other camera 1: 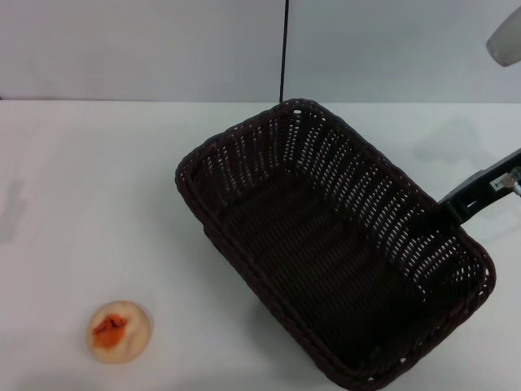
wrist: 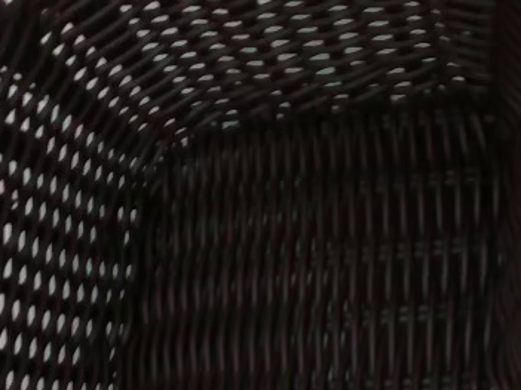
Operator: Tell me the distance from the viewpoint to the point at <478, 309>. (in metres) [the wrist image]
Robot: 0.281
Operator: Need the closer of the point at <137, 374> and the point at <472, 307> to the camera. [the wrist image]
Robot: point at <472, 307>
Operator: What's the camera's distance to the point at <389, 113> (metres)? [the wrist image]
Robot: 0.325
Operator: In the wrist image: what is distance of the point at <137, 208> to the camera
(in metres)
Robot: 0.351
